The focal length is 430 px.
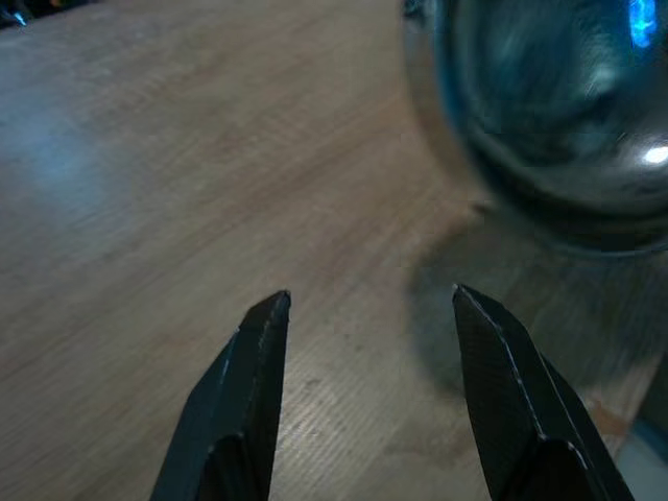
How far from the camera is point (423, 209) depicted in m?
0.287

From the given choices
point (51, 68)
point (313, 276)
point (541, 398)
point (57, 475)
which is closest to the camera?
point (541, 398)

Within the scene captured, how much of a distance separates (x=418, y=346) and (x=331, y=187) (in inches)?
4.98

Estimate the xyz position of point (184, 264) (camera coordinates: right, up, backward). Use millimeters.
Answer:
(-92, -7, -253)

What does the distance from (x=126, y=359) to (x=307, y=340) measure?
0.314 feet

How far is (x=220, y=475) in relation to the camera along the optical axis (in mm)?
64

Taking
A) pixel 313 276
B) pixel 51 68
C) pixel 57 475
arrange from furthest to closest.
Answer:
1. pixel 51 68
2. pixel 313 276
3. pixel 57 475

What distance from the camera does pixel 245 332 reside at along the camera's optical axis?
3.33 inches

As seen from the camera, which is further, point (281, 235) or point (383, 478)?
point (281, 235)

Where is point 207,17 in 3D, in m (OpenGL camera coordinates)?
(-0.140, 0.253, -0.447)

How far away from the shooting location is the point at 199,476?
59mm

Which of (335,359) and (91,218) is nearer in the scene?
(335,359)

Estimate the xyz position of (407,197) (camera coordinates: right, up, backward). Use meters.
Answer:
(0.048, 0.038, -0.292)

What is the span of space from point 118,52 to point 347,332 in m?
0.353

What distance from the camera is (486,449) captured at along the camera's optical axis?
0.082 m

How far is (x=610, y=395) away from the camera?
21.8cm

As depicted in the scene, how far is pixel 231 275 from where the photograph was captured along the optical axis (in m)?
0.249

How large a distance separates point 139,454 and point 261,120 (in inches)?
9.74

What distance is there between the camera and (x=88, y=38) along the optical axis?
41.0 centimetres

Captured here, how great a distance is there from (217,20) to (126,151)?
0.219 metres

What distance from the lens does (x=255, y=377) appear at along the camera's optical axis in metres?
0.075

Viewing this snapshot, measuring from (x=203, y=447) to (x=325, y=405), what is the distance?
156 millimetres
